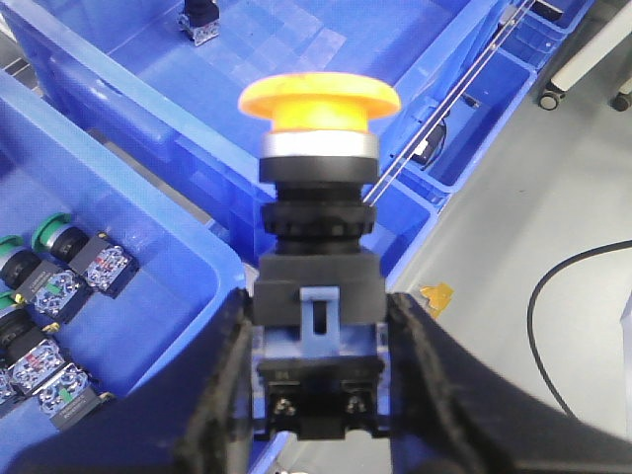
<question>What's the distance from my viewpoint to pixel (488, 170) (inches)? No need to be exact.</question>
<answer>That's 58 in.</answer>
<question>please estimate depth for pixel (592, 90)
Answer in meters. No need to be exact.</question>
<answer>Looks like 1.64 m.</answer>
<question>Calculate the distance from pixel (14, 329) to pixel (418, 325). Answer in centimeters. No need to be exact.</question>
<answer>Around 36 cm.</answer>
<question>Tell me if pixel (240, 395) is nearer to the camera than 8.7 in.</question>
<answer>yes</answer>
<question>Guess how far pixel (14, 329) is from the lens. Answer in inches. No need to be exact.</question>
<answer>Looks like 14 in.</answer>
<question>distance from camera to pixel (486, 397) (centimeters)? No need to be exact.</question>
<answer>I'd estimate 7 cm.</answer>
